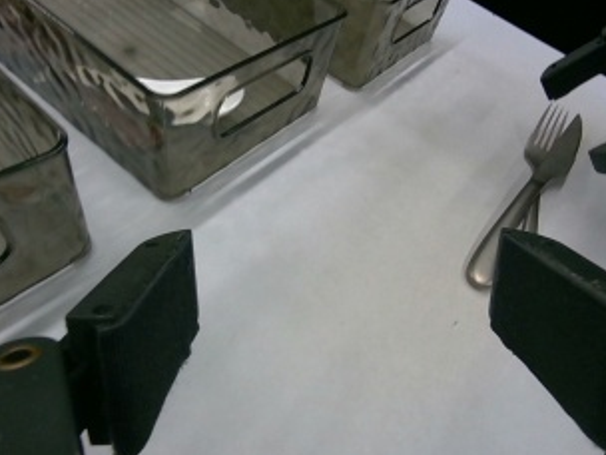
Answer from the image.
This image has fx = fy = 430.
[request] In this image, which is closer: the fork at (543, 170) or the surface at (457, 282)?
A. the surface at (457, 282)
B. the fork at (543, 170)
[reply] A
[request] How far into the scene is the surface at (6, 22), counting from the camera?
A. 47.2 cm
B. 25.1 cm
[reply] B
[request] camera to the surface at (587, 16) distance pls
A. 32.0 cm
B. 65.9 cm
[reply] B
[request] What is the depth value of the surface at (351, 394)?
A. 21.1 cm
B. 10.0 cm
[reply] A
[request] Is the surface at (250, 330) more than 30 cm from where the picture was taken?
A. Yes
B. No
[reply] B
